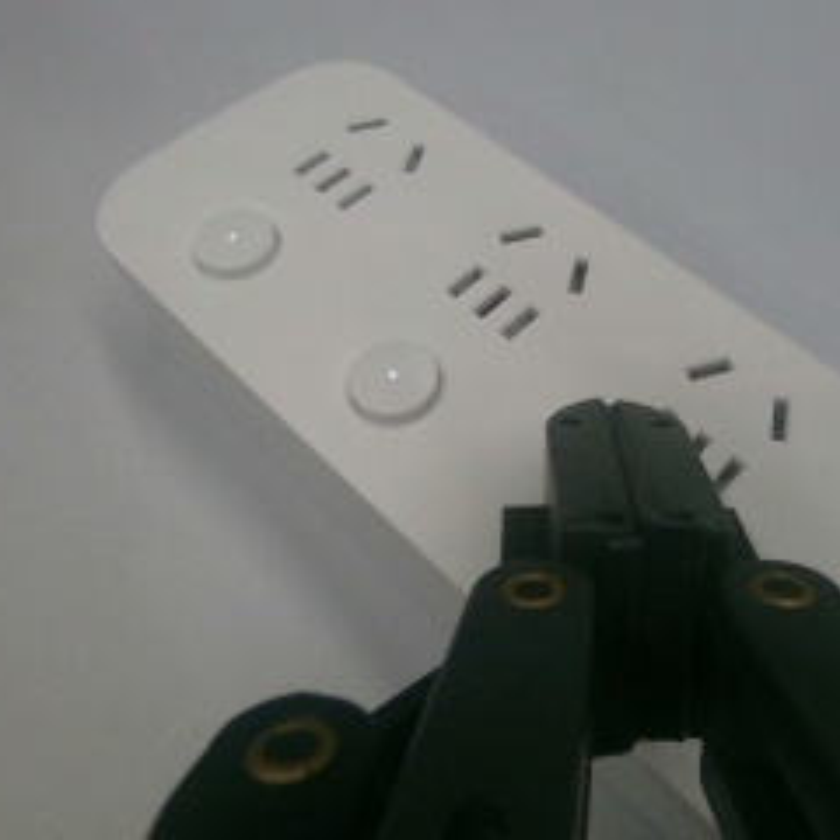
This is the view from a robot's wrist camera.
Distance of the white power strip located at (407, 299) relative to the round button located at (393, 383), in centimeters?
1.8 centimeters or so.
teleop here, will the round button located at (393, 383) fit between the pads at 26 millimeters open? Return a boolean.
true
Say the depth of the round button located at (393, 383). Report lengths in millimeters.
Somewhere near 120 millimeters.
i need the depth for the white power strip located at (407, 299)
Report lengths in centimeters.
Roughly 13.0 centimeters.
